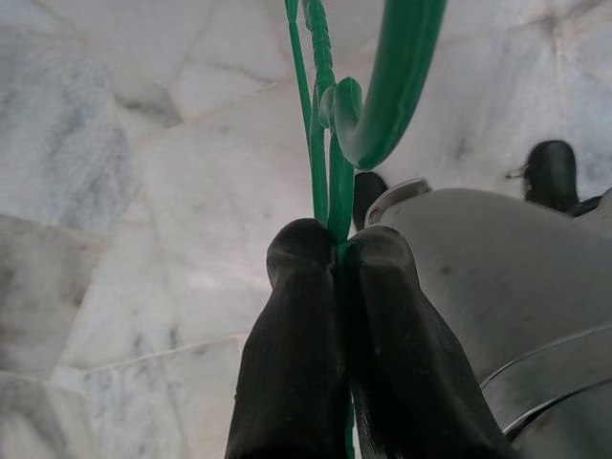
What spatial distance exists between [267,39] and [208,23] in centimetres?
9.5

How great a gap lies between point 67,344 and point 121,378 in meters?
0.121

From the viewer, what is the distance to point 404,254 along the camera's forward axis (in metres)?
0.084

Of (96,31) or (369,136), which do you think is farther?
(96,31)

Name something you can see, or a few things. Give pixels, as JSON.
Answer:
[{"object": "green wire hanger", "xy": [330, 123]}]

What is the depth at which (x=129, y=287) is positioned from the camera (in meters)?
0.702

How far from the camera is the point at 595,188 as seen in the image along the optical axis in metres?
0.592

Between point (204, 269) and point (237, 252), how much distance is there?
0.069 m

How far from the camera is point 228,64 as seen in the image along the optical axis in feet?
1.986

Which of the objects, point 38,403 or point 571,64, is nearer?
point 571,64

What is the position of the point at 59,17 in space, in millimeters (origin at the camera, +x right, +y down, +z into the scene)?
(-397, -345, 620)

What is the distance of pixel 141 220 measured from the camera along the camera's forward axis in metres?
0.675

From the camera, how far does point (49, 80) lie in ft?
2.108

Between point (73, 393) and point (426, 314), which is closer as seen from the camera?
point (426, 314)

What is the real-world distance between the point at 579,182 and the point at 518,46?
0.225 m

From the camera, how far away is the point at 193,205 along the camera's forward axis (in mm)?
662

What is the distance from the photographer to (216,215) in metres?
0.662

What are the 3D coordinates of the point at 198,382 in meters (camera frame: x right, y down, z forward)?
(-0.204, 0.285, 0.731)
